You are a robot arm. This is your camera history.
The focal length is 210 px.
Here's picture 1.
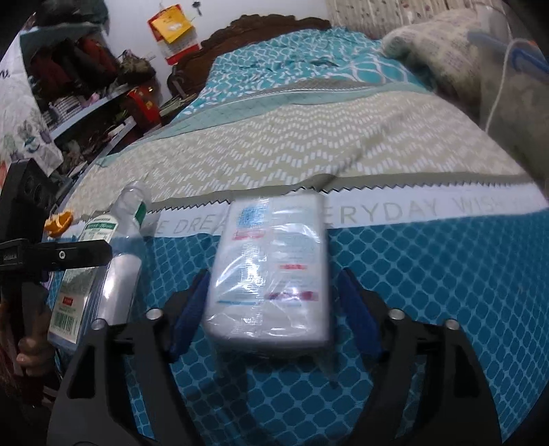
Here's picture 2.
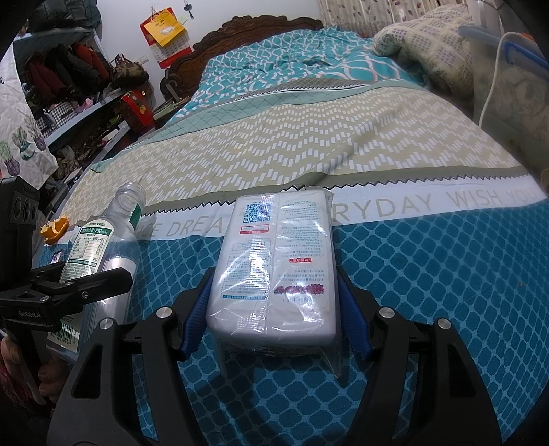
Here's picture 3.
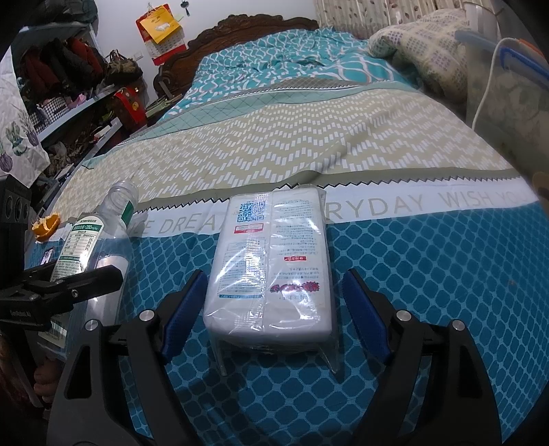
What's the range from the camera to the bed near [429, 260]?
0.11 m
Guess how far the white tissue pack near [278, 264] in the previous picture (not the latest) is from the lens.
0.10 m
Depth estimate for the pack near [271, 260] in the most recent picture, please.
0.10 m
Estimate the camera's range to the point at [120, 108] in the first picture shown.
1.38 m
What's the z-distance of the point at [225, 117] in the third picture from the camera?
0.44 m
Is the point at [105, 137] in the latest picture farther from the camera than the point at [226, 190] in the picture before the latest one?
yes
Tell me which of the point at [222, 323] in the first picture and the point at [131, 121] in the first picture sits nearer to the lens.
the point at [222, 323] in the first picture
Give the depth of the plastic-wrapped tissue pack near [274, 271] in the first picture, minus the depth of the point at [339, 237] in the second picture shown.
-0.04 m
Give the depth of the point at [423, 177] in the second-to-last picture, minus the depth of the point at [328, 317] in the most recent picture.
0.07 m
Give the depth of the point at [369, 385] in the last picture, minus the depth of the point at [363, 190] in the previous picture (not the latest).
-0.09 m
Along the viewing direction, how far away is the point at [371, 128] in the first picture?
0.24 m
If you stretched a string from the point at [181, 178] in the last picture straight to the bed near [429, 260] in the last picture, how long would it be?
0.28 m
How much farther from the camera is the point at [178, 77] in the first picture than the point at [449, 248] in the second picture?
1.50 m
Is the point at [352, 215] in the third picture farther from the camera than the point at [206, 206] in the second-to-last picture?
no
